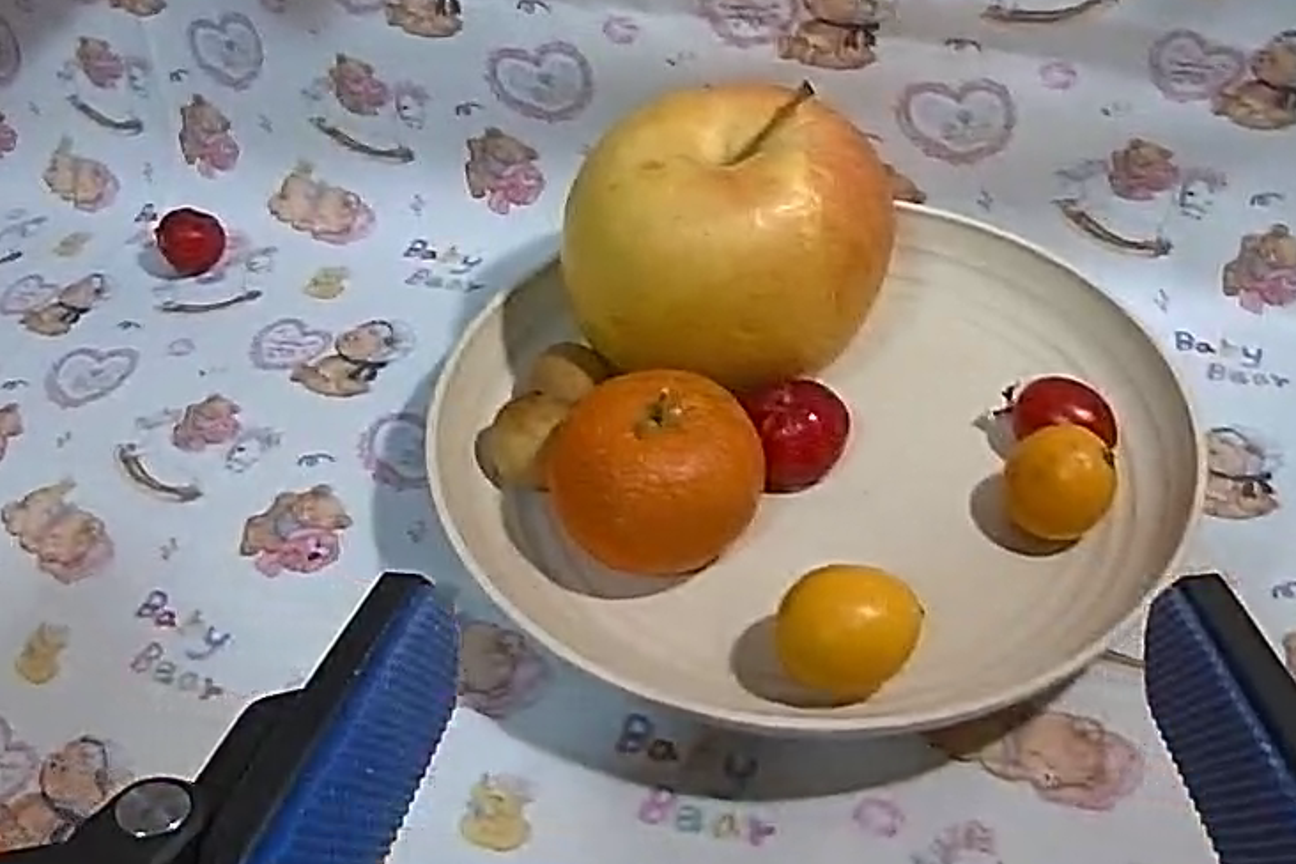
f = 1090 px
Question: Which would a vertical shutter slit moving right-to-left across the frame expose first, the red cherry tomato at <1054, 401> or the yellow fruit at <848, 624>?
Answer: The red cherry tomato

Question: If the column index for the red cherry tomato at <1054, 401> were accidentally copied from the yellow fruit at <848, 624>, would it be too small or too large, with columns numbered left to right?
Answer: Too small

